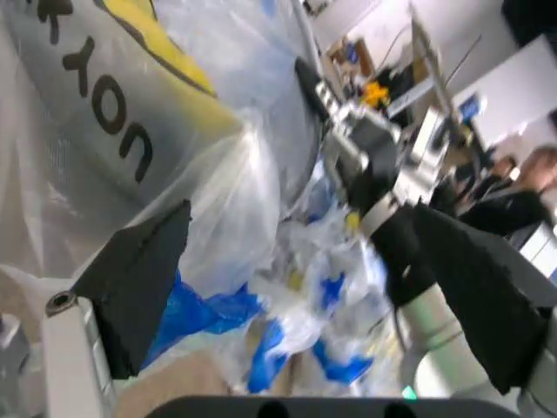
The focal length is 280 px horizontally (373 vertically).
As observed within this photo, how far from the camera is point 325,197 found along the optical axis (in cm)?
87.3

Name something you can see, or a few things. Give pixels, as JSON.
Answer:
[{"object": "blue handle", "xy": [204, 318]}]

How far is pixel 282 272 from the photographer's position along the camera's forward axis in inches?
29.39
